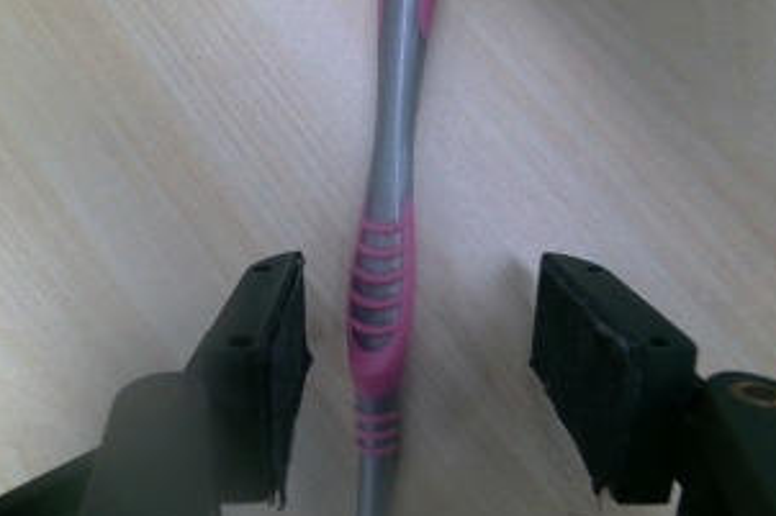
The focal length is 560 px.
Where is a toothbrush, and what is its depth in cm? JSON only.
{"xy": [381, 273], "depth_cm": 11.3}
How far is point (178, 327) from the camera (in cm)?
11.7
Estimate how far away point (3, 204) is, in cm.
11.9
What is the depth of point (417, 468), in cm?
11.5
